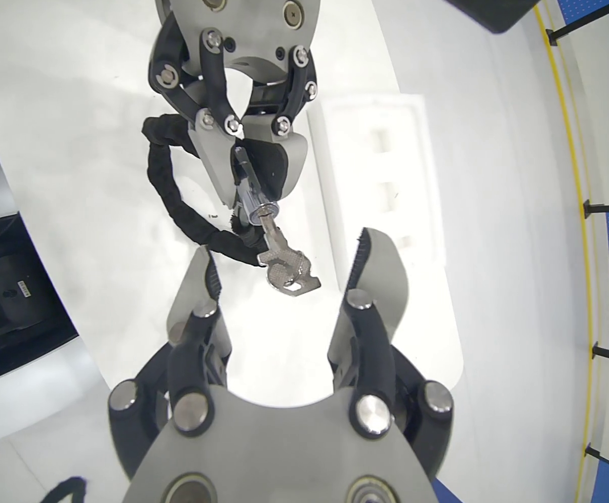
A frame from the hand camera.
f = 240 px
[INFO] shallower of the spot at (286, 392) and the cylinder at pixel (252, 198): the cylinder at pixel (252, 198)
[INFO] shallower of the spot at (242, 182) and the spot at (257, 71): the spot at (257, 71)
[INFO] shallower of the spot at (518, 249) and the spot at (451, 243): the spot at (451, 243)
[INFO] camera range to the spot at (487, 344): 154.0cm
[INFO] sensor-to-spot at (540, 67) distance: 159.1cm
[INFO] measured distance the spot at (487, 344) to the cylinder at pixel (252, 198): 194.0cm
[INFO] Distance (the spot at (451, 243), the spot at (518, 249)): 66.6cm
